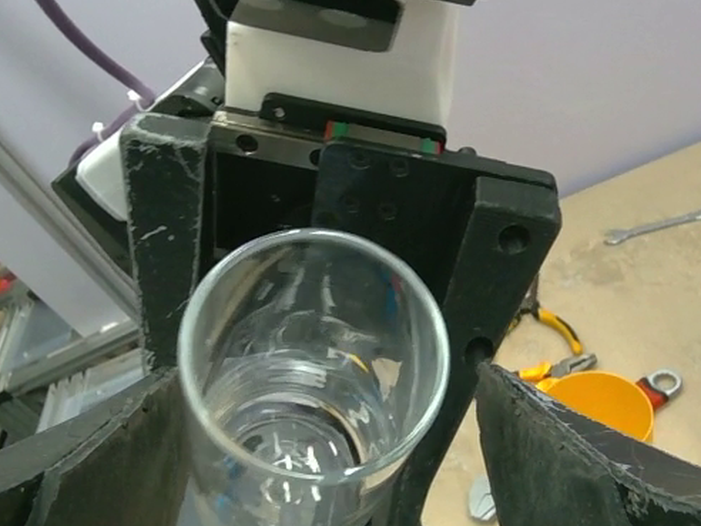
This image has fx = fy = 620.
> Could you work out the distance between the spot at pixel [110, 245] and the spot at pixel [600, 492]? Answer in millimetres. Reply in plain English.
In the real scene, the spot at pixel [110, 245] and the spot at pixel [600, 492] are separated by 486 millimetres, point to point.
> Which one is farther, camera-wise: the spot at pixel [376, 84] or the spot at pixel [600, 492]? Reply in plain English.
Given the spot at pixel [376, 84] and the spot at pixel [600, 492], the farther one from the lens is the spot at pixel [376, 84].
> 860 millimetres: is the spot at pixel [110, 245] farther than that from the camera? Write 1 for yes and 0 for no.
0
> Depth estimate for the spot at pixel [426, 442], please. Answer in millimetres. Reply in plain English.
The z-distance from the camera to the spot at pixel [426, 442] is 164 millimetres.
> Which one's further back, the spot at pixel [398, 290] or the spot at pixel [201, 250]? Reply in plain English.
Of the pair the spot at pixel [398, 290] and the spot at pixel [201, 250], the one farther out is the spot at pixel [201, 250].
> Depth of the spot at pixel [218, 362] from the viewer? Answer in millimetres. Reply in plain English.
Seen from the camera, the spot at pixel [218, 362] lies at a depth of 125 millimetres.
> What is the direct line distance between the spot at pixel [426, 442] and the spot at pixel [201, 250]? Answer in millimetres. Reply in plain English.
The actual distance between the spot at pixel [426, 442] and the spot at pixel [201, 250] is close to 78 millimetres.
